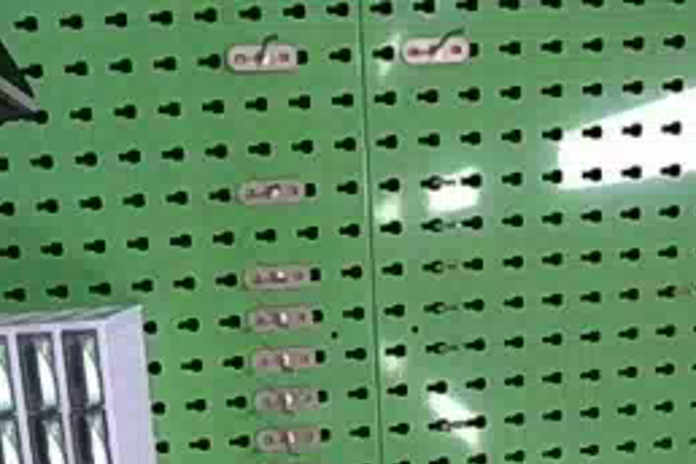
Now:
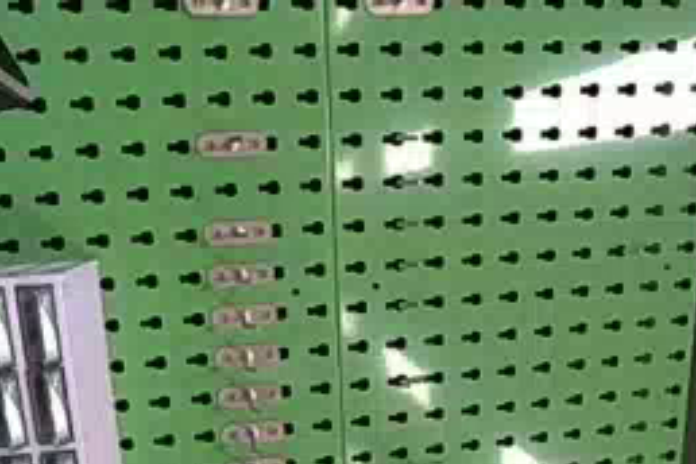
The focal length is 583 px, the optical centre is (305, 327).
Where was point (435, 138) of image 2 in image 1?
[473, 182]
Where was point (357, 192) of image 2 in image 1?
[395, 236]
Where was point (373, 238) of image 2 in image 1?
[412, 281]
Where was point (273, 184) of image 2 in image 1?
[312, 230]
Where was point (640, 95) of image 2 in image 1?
[686, 134]
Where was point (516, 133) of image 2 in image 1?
[557, 175]
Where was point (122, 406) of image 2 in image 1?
[163, 447]
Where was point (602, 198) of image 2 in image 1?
[650, 238]
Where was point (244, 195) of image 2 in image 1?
[283, 241]
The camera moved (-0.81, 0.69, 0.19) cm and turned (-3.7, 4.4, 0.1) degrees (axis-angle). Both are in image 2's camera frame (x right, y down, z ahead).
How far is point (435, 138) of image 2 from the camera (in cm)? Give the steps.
Match in image 1: (473, 182)
Lens distortion: small
Without the rotation = (473, 182) rotated by (3.7, -4.4, -0.1) degrees = (428, 144)
Parallax in x = 428 - 435 = -7 px, too small to triangulate
Depth by eye ~ 70.9 cm
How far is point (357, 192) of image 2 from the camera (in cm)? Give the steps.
Match in image 1: (395, 236)
Lens distortion: small
Without the rotation = (395, 236) rotated by (3.7, -4.4, -0.1) degrees = (350, 198)
Parallax in x = 350 - 357 = -7 px, too small to triangulate
Depth by eye ~ 68.6 cm
